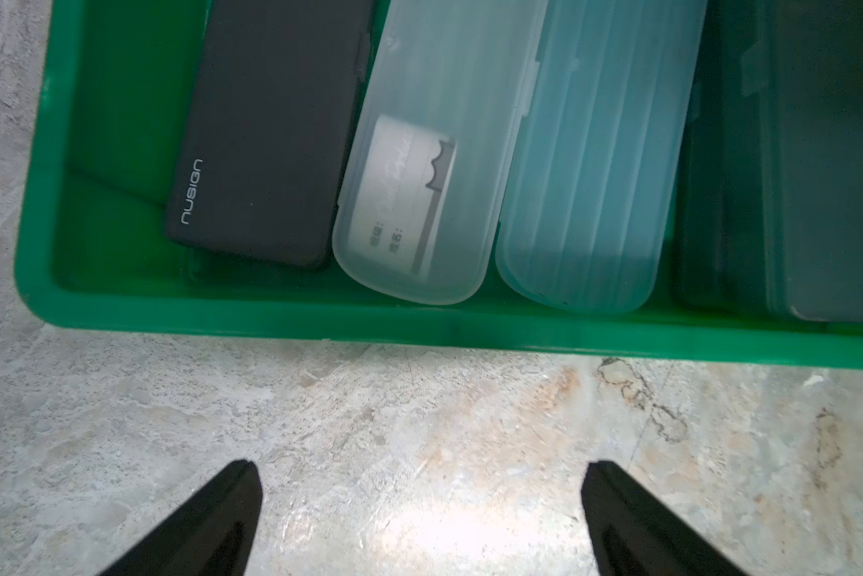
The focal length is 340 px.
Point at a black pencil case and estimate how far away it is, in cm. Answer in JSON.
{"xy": [267, 132], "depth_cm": 15.1}
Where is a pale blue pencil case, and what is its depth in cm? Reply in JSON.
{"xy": [595, 175], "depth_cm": 16.3}
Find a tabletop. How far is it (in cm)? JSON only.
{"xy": [309, 439], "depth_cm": 16.9}
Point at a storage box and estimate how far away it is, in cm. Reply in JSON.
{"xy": [415, 334], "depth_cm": 11.7}
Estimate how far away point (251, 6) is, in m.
0.154
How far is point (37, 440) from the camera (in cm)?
16.4
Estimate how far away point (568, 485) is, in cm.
17.3
